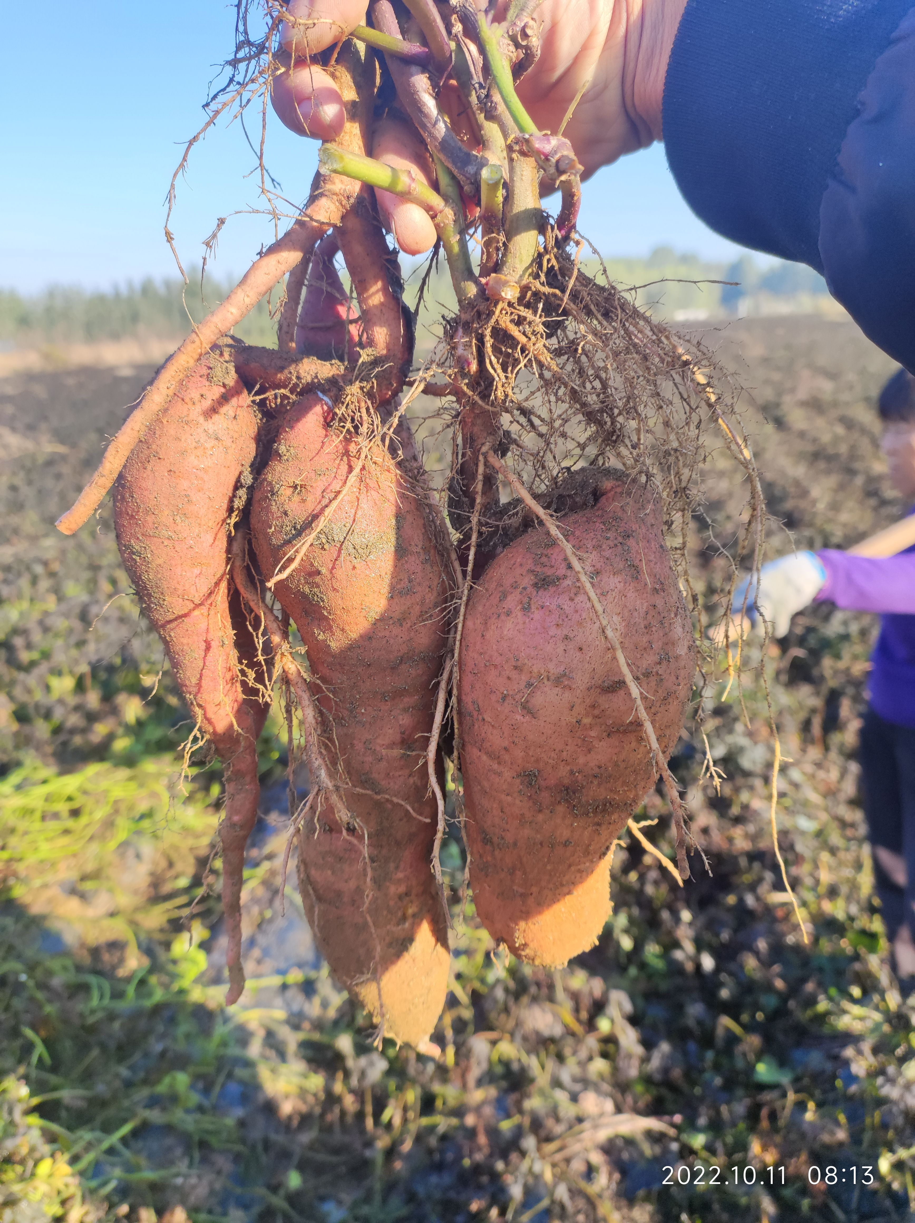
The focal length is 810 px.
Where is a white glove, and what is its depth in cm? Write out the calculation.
Pixel: (780, 590)
Opposite edges: (733, 615), (822, 563)
Apparent size = √((822 - 733)² + (615 - 563)²) = 103 px
True size ≈ 13.0 cm
Depth = focal length × true size / apparent size = 810 × 13.0 / 103 = 102.2 cm
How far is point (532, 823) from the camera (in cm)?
59.9
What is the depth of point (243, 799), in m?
0.670
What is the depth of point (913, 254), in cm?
44.4
